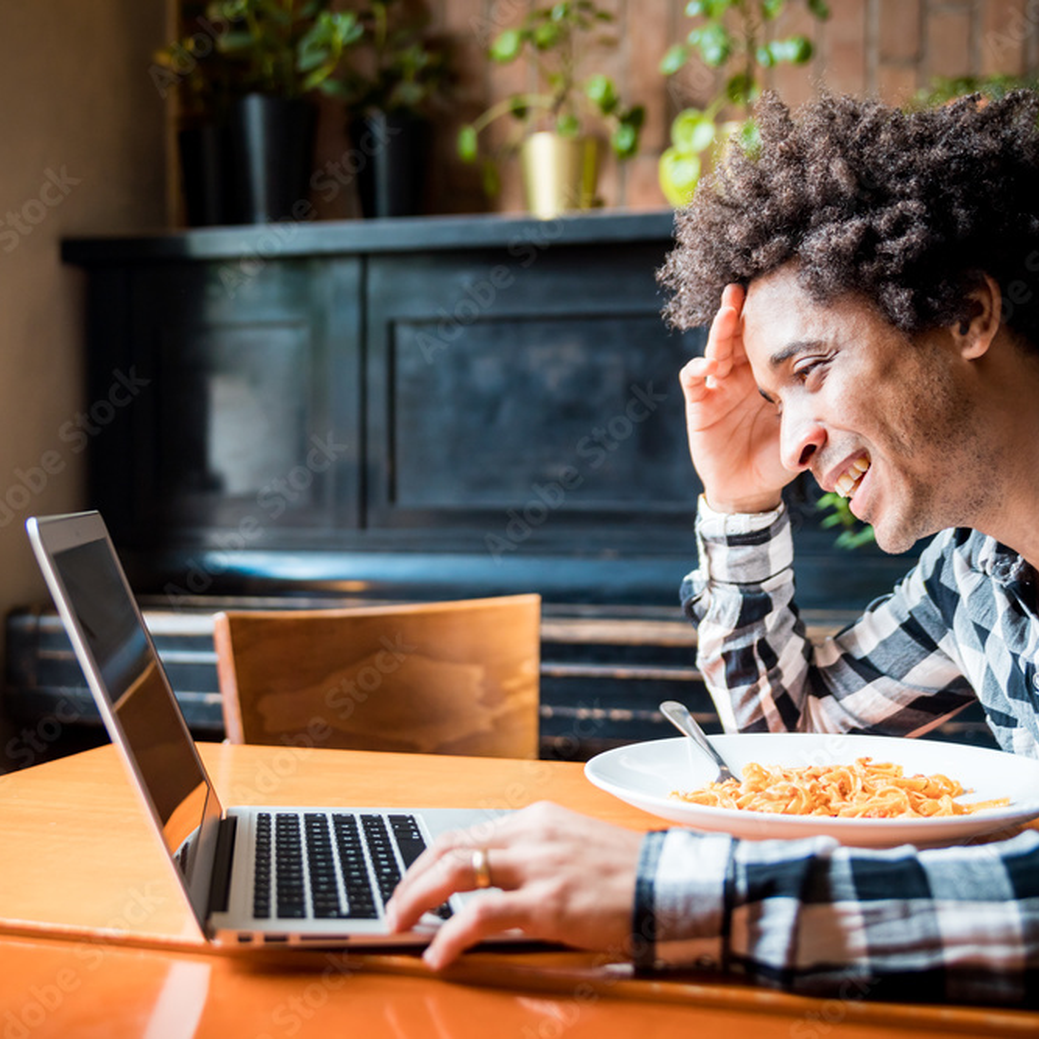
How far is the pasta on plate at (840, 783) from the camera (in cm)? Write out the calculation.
Opposite edges: (673, 798), (1006, 798)
Physical size ~ 27.2 cm
Apparent size = 1006 - 673 = 333 px
Focal length ~ 1230 px
Distance from the camera = focal length * physical size / apparent size = 1230 * 27.2 / 333 = 100.5 cm
